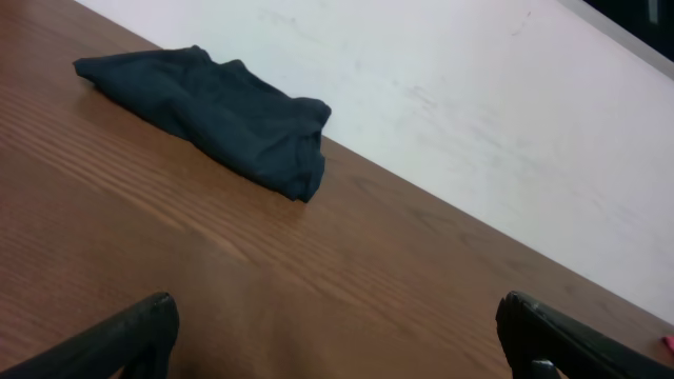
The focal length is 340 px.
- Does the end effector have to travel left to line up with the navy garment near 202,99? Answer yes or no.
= yes
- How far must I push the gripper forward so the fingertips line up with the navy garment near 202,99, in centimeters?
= 35.4
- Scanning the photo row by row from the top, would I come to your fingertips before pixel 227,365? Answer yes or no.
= yes
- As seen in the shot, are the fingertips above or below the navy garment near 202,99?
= below
